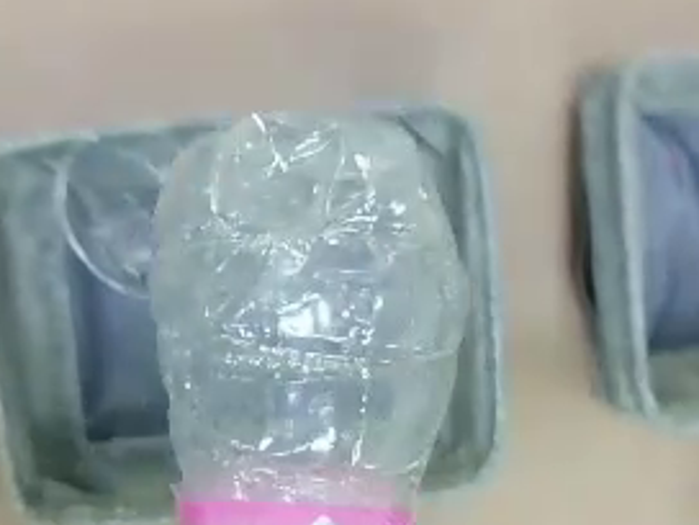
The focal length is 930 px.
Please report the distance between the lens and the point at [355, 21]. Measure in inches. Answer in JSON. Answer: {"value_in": 22.5}
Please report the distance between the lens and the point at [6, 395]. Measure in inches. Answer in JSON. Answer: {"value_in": 19.5}
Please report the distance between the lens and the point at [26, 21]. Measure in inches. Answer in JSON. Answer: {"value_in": 21.5}
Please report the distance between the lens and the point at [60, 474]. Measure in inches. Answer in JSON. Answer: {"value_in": 21.6}
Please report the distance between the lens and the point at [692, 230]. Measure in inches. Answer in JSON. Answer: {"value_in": 23.9}
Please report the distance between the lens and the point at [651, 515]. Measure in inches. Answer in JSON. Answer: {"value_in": 24.7}
